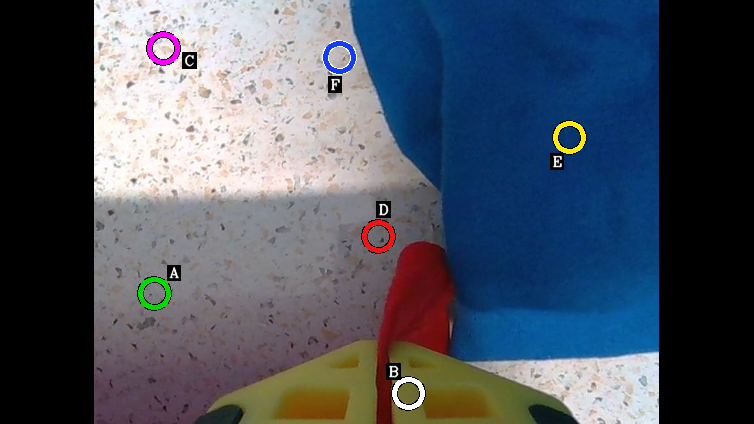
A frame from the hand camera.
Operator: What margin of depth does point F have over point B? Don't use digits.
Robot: seven centimetres
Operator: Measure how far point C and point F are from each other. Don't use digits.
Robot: six centimetres
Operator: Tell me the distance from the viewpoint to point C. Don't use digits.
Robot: fourteen centimetres
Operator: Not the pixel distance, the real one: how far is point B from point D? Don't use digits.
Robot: seven centimetres
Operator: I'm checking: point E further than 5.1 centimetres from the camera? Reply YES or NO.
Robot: YES
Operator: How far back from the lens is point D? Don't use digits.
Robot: fourteen centimetres
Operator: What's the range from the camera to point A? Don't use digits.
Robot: fifteen centimetres
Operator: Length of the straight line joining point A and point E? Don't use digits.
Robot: fourteen centimetres
